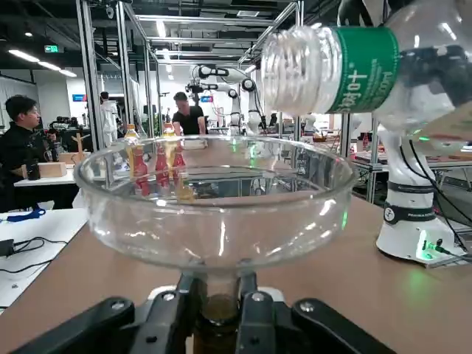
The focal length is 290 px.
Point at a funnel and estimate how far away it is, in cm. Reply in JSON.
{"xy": [215, 206], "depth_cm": 9.9}
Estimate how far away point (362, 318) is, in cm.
56.1
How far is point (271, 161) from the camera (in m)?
0.21
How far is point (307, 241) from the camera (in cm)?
10.8
